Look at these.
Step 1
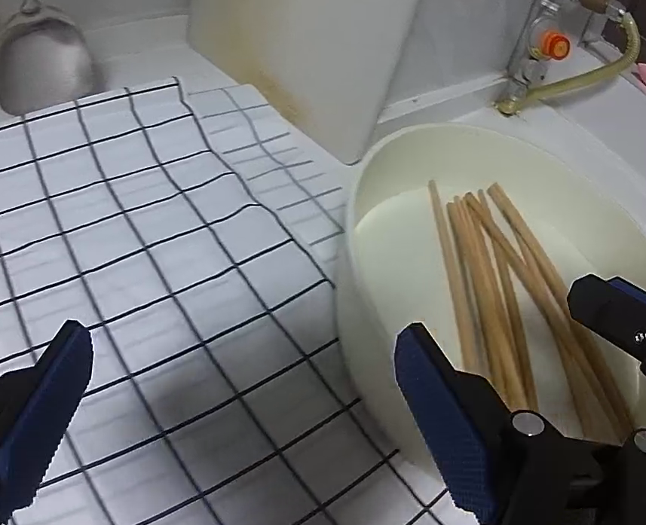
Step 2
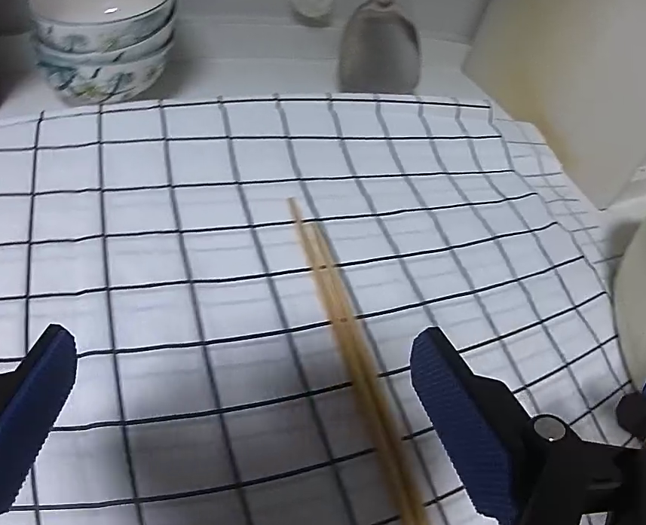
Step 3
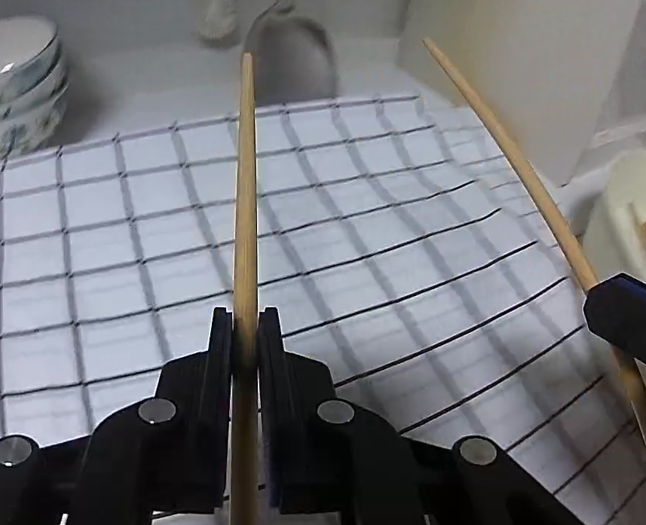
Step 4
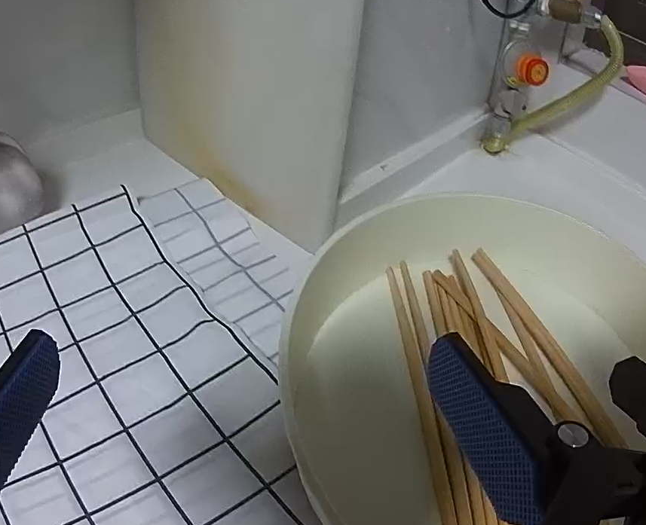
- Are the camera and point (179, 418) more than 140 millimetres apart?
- yes
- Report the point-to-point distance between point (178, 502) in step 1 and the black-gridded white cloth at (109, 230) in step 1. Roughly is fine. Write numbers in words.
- one hundred eighty-seven millimetres
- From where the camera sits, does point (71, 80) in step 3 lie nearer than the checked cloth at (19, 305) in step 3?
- no
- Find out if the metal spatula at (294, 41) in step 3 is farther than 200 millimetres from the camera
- yes
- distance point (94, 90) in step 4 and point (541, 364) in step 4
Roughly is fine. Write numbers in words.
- four hundred ninety millimetres
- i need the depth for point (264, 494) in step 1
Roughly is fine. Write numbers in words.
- two hundred seventeen millimetres
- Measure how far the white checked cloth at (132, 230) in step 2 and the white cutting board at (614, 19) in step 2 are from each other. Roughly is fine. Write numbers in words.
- five hundred millimetres
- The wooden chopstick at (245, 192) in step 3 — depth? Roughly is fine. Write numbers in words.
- one hundred fifty-four millimetres
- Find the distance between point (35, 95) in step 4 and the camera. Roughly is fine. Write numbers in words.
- three hundred eighty millimetres
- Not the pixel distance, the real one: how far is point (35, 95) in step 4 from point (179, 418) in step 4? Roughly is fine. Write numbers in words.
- three hundred fifty-five millimetres
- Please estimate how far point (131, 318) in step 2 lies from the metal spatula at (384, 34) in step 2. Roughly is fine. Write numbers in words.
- three hundred thirty-four millimetres
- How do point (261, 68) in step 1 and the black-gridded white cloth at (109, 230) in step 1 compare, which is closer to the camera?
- the black-gridded white cloth at (109, 230) in step 1
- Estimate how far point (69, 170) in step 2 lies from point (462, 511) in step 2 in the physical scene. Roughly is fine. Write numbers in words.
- three hundred eighteen millimetres
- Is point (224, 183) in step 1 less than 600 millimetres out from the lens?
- yes
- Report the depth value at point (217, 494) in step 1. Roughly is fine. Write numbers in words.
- two hundred eleven millimetres
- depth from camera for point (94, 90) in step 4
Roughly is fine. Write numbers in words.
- four hundred twenty-eight millimetres
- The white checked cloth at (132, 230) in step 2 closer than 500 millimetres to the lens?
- yes
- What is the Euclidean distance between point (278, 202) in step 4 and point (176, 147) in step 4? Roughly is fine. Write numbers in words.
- one hundred fifty-five millimetres
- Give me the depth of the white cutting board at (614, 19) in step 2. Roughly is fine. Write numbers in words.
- three hundred sixty-six millimetres
